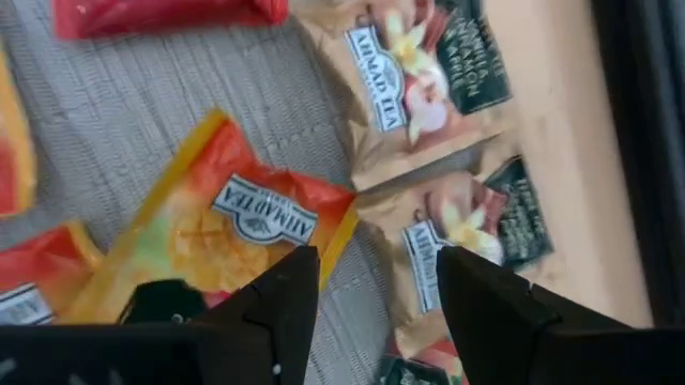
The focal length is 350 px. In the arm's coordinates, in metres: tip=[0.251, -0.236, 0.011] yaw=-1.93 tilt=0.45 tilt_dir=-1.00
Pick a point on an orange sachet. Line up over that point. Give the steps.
Orange sachet: at (231, 235)
Spot straight below the gripper: (364, 248)
Gap right in the picture ≈ -0.044 m
Gap up in the picture ≈ 0.006 m
Picture right, in the arm's axes = (cos(yaw), sin(yaw)) = (cos(-1.93), sin(-1.93)) = (-0.352, -0.936)
Picture up, in the arm's axes = (-sin(yaw), cos(yaw)) = (0.936, -0.352)
Move = gap right × picture right + gap up × picture up = -0.044 × (-0.352, -0.936) + 0.006 × (0.936, -0.352) = (0.021, 0.039) m
Goal = tip + move = (0.251, -0.236) + (0.021, 0.039) = (0.272, -0.197) m
Distance to move = √(0.021² + 0.039²) = 0.044 m
Already lined up (within 0.02 m)? 0.044 ≥ 0.02, so no
